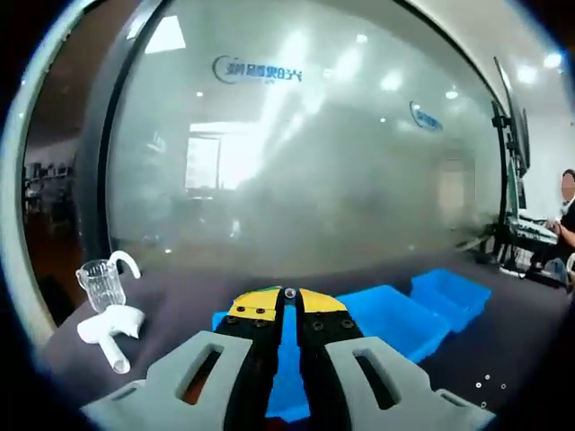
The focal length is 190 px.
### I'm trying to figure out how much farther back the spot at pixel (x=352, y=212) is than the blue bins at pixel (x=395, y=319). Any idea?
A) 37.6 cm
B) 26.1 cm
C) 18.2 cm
B

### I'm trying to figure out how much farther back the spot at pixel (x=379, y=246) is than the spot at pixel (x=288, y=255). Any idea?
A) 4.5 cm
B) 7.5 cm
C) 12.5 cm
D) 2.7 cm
B

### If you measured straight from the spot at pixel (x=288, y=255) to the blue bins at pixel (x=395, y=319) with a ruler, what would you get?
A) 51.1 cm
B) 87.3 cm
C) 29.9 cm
C

